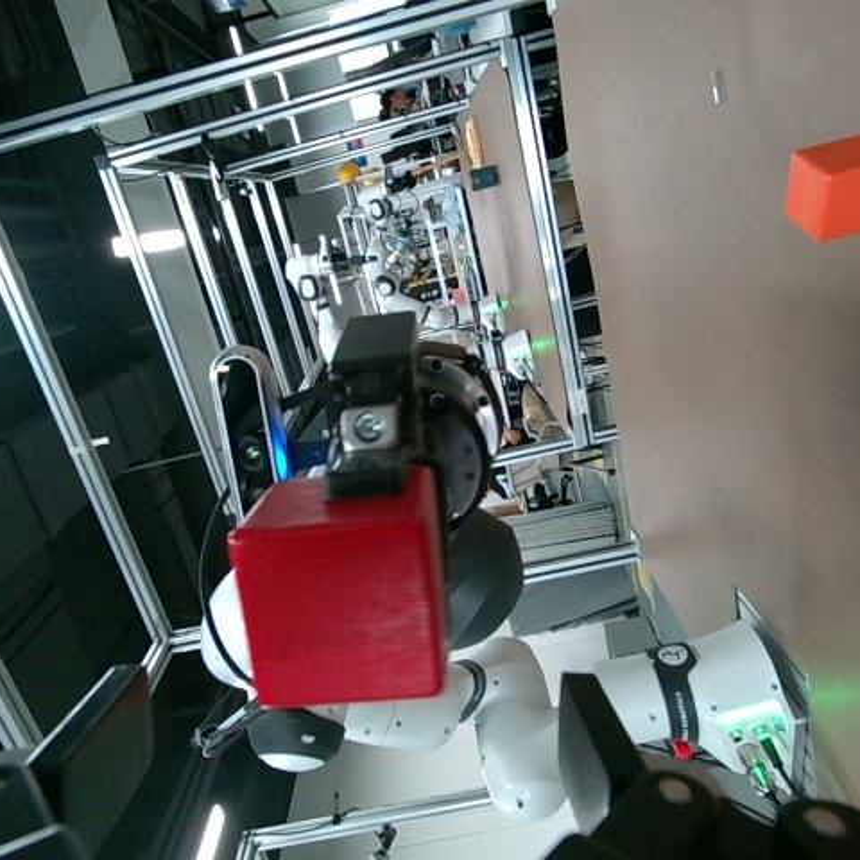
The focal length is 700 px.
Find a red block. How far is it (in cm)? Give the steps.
Position in the image: (339, 577)
Opposite edges: (331, 503), (348, 701)
Apparent size = √((348 − 331)² + (701 − 503)²) = 199 px
Real size ≈ 6.3 cm
Depth = focal length × real size / apparent size = 700 × 6.3 / 199 = 22.2 cm
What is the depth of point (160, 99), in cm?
130.0
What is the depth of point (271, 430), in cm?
37.7
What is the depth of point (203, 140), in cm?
194.9
